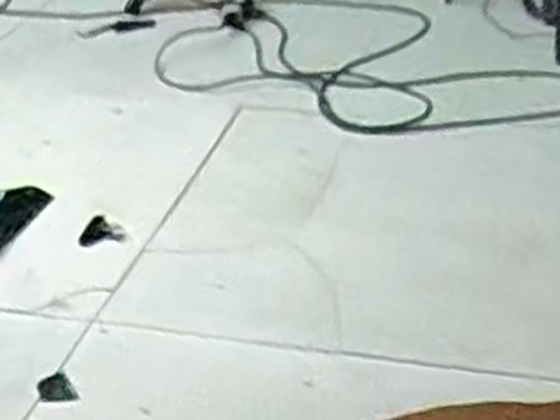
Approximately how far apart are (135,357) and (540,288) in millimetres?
510

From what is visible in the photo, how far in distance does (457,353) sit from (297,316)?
196 mm

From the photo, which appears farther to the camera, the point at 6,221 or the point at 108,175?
the point at 108,175

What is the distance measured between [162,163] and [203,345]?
0.556 m

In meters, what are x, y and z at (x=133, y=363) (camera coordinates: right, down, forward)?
(-0.170, 0.177, 1.196)

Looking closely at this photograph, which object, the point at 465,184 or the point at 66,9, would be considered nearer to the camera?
the point at 465,184

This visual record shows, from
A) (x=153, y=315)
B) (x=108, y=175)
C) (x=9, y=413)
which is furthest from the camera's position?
(x=108, y=175)

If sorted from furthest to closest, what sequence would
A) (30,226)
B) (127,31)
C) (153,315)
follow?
(127,31), (30,226), (153,315)

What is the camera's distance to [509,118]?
1670 millimetres

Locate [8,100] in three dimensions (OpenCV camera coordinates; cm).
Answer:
(-48.1, -19.4, 182.3)

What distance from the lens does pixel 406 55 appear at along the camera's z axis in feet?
6.490

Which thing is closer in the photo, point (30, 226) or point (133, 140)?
point (30, 226)

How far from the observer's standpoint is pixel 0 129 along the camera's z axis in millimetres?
1747

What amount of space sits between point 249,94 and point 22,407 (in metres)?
0.795

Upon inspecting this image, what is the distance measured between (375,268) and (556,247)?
245 mm

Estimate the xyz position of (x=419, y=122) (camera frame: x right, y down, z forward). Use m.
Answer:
(0.229, -0.143, 1.683)

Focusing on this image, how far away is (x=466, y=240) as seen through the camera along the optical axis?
1.411 metres

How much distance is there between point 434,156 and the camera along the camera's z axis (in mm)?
1593

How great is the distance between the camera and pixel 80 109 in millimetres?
1775

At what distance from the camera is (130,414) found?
1136mm

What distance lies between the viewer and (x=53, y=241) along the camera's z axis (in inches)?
56.19

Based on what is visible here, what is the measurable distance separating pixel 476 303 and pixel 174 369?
385 millimetres

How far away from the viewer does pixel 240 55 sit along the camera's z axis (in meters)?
1.968
